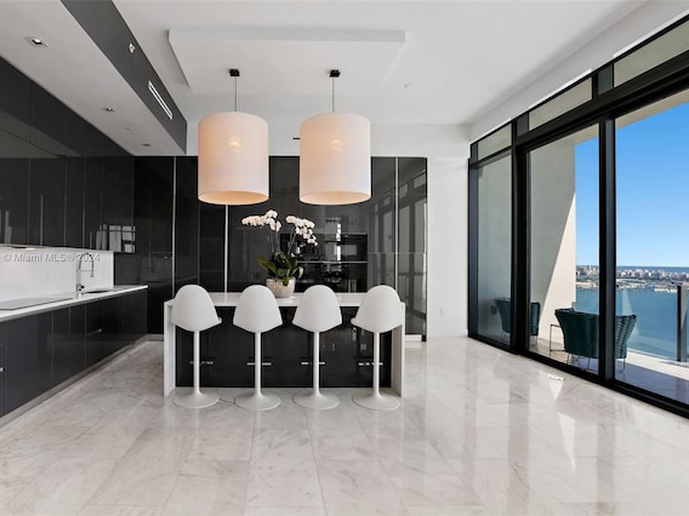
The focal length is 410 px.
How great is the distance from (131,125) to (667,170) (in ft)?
15.9

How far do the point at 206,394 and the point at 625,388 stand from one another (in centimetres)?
349

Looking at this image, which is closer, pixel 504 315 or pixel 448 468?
pixel 448 468

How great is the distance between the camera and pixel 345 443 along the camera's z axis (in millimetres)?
2515

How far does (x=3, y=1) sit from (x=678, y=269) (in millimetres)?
4747

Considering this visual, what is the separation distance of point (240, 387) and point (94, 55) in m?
2.75

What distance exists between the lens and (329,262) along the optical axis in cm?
573

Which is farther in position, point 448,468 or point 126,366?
point 126,366

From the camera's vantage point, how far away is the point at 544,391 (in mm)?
3593

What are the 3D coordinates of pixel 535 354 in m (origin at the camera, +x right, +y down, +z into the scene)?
(2.17, 1.10, 4.75)

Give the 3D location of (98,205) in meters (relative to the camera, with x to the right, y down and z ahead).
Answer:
(-2.59, -0.55, 4.25)

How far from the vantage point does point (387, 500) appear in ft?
6.32

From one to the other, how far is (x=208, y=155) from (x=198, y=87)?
4.81 ft

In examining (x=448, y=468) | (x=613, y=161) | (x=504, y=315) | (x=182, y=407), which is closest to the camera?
(x=448, y=468)

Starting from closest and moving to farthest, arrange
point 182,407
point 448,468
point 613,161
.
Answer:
point 448,468 < point 182,407 < point 613,161

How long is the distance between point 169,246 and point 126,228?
63cm

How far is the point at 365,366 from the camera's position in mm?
3646

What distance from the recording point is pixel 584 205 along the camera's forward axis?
4092 mm

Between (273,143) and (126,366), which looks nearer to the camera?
(126,366)

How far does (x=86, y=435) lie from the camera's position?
2.55m

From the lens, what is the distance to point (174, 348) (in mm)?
3517

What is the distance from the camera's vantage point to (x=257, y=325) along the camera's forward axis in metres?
3.14

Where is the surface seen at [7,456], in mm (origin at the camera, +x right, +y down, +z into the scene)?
(-1888, 1112, 2248)
